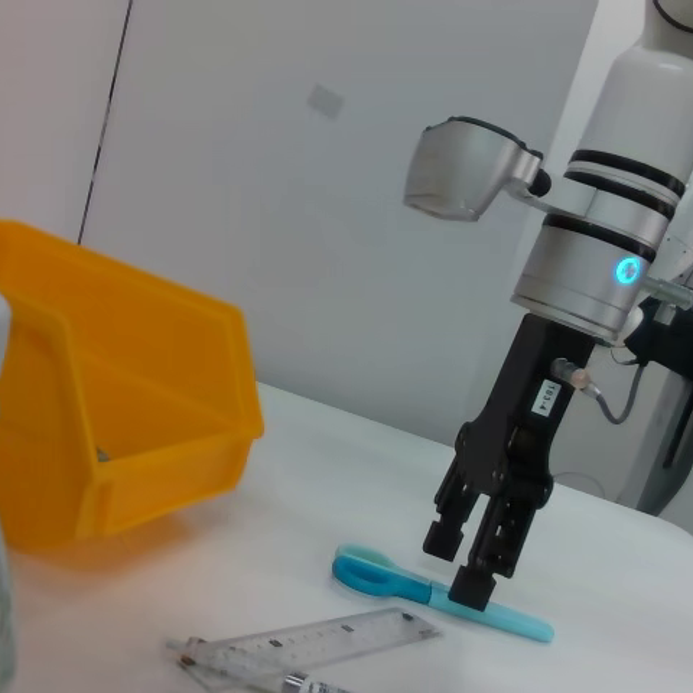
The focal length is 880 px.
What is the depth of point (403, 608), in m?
0.469
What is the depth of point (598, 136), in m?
0.446
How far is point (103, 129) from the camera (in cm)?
83.5
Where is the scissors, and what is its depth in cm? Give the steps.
Pixel: (367, 571)
Edges: (335, 558), (544, 642)
Apparent span = sqrt((544 - 335)^2 + (642 - 558)^2) = 225 px
Real span ≈ 12.0 cm
Depth = focal length * real span / apparent span = 880 * 12.0 / 225 = 46.9 cm
